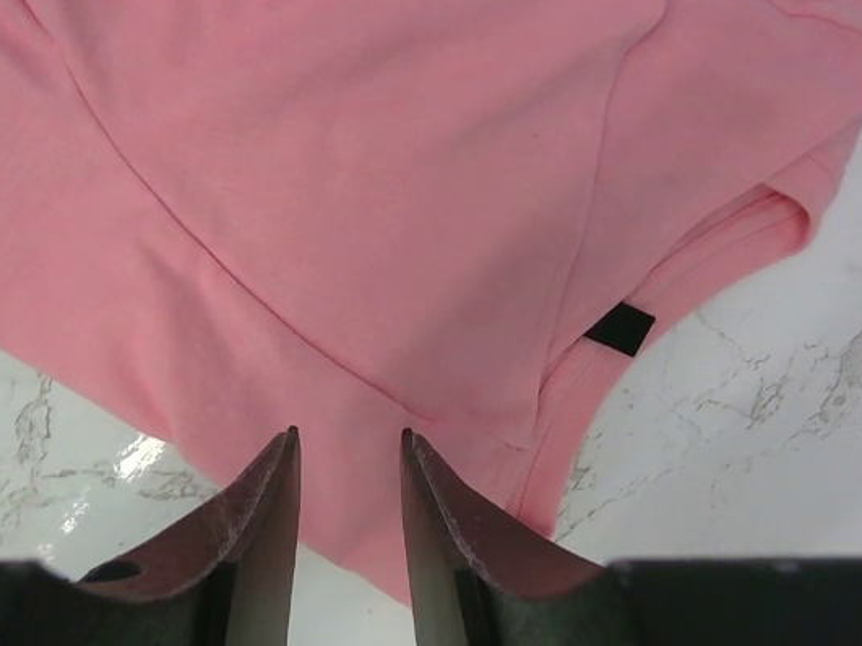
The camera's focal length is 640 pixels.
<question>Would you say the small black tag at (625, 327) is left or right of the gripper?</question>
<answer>Right.</answer>
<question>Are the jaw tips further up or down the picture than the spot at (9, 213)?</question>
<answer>Down.</answer>
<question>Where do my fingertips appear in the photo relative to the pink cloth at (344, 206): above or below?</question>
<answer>Below.</answer>
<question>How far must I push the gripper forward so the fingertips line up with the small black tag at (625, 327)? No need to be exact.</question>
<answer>7 cm.</answer>
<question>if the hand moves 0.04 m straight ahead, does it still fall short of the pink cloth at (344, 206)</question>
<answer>Yes.</answer>
